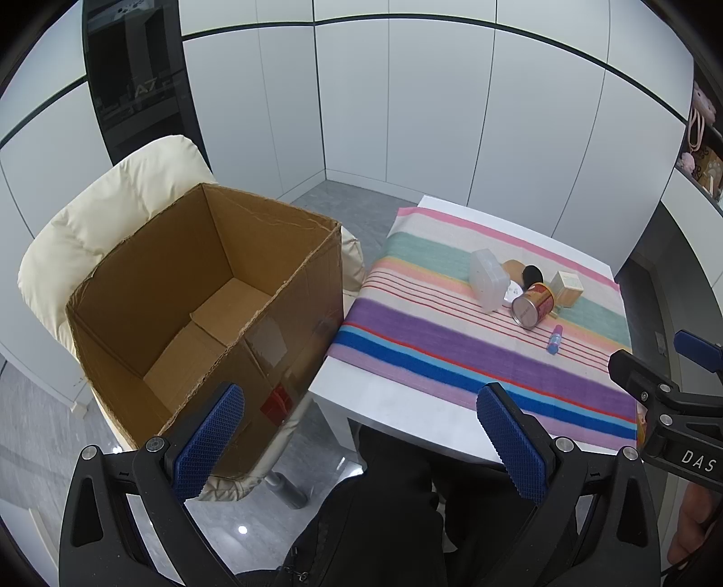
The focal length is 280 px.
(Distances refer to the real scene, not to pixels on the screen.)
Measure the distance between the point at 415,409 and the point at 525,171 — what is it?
3.889 feet

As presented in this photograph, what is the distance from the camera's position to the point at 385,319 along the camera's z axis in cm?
41.8

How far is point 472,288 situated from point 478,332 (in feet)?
0.283

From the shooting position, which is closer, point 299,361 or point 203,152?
point 299,361

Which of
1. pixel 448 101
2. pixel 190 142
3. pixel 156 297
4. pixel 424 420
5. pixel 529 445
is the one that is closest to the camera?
pixel 529 445

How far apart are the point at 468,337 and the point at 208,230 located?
1.520ft

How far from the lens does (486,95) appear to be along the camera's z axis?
2.687ft

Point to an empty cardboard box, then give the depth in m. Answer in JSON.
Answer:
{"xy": [204, 307], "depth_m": 0.469}

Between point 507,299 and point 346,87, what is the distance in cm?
135.0

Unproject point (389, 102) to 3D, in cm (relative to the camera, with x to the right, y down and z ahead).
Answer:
(14.7, -98.5, 108.1)

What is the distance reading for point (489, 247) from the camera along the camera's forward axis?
52.3 centimetres

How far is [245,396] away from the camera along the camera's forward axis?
0.788ft

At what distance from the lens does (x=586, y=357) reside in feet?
1.160

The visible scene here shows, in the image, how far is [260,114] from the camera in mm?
998

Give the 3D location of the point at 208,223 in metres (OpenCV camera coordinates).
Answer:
(-0.260, -0.140, 0.412)

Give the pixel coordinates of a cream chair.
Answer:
(113, 203)

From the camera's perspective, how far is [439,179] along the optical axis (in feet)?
4.158

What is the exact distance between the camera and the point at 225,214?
0.391m

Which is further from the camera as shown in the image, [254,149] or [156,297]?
[254,149]
